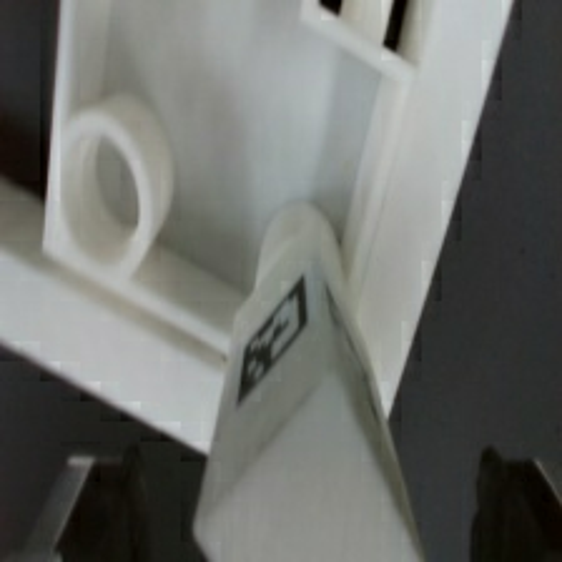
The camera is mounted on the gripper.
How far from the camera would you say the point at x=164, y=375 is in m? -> 0.141
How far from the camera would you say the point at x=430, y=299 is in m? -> 0.163
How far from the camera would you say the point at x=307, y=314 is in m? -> 0.090
